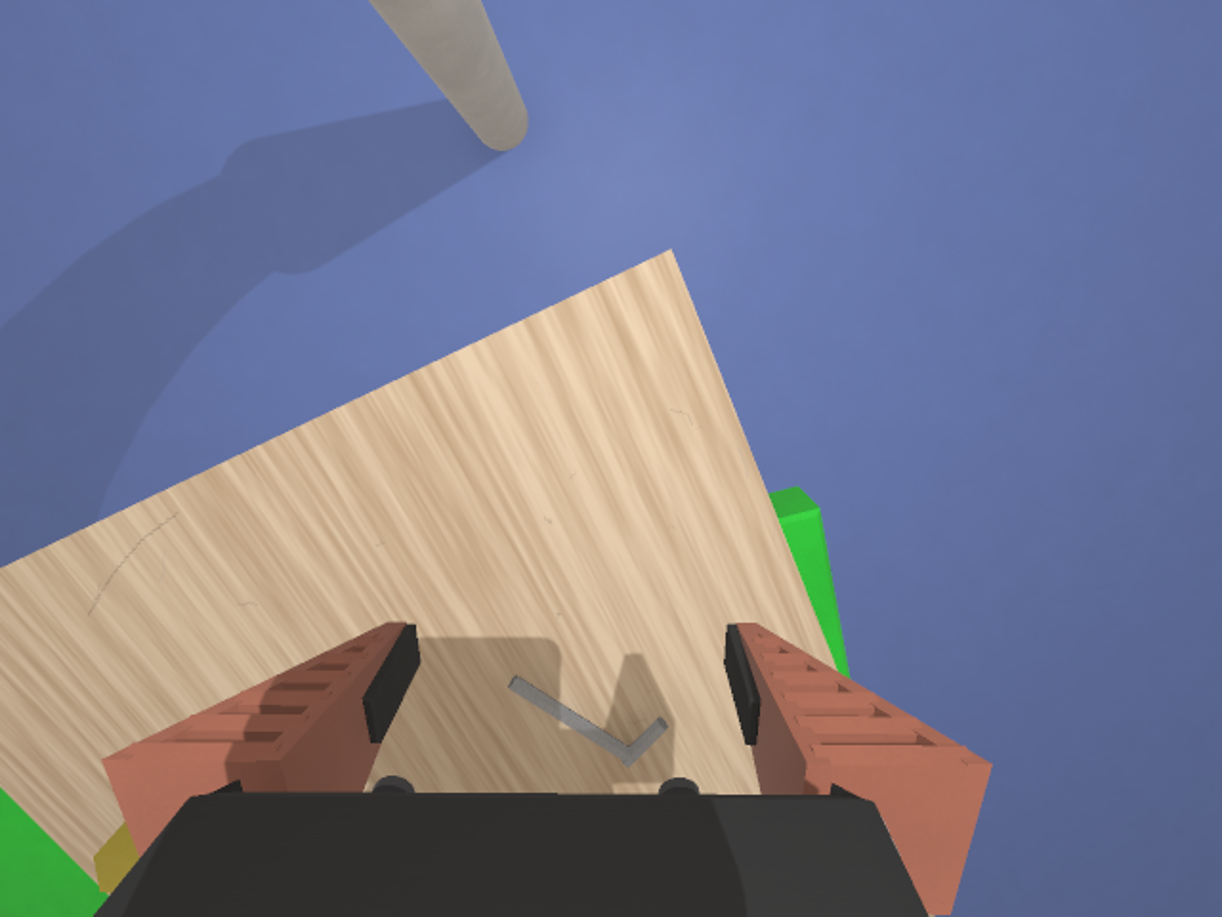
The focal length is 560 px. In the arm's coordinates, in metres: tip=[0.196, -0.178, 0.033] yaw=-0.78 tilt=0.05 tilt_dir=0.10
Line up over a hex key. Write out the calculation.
Hex key: pixel (587, 726)
Spot straight below the gripper: (584, 482)
Gap right in the picture ≈ -0.002 m
Gap up in the picture ≈ -0.109 m
Picture right, in the arm's axes = (cos(yaw), sin(yaw)) = (cos(-0.78), sin(-0.78)) = (0.711, -0.703)
Picture up, in the arm's axes = (-sin(yaw), cos(yaw)) = (0.703, 0.711)
Move = gap right × picture right + gap up × picture up = -0.002 × (0.711, -0.703) + (-0.109) × (0.703, 0.711) = (-0.078, -0.076) m
Target = tip + move = (0.196, -0.178) + (-0.078, -0.076) = (0.118, -0.254) m
Length of the move = √((-0.078)² + (-0.076)²) = 0.109 m
Lined up before moving (within 0.02 m)? 0.109 ≥ 0.02, so no
